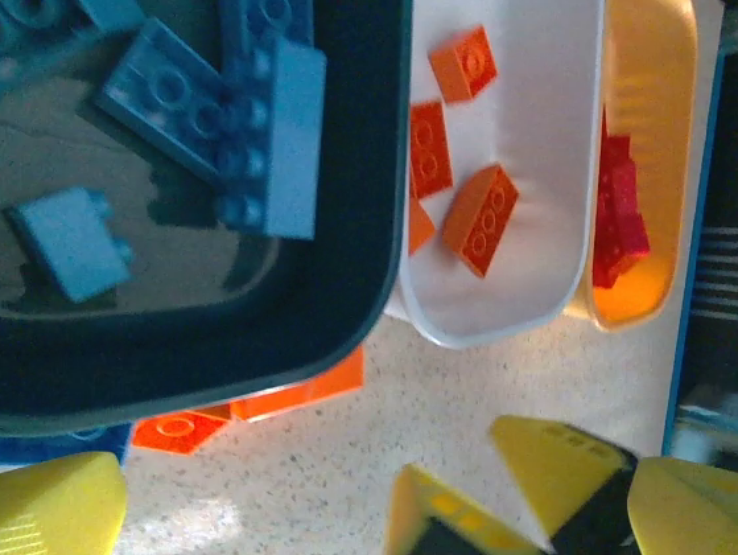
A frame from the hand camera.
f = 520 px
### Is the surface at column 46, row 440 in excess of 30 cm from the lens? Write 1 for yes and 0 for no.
0

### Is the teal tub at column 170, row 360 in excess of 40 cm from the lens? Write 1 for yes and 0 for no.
0

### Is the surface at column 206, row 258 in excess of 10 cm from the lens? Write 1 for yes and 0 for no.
1

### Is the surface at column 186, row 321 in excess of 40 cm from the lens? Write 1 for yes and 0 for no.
0

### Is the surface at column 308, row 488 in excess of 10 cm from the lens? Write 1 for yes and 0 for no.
1

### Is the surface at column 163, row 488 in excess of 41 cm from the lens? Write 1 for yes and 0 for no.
0

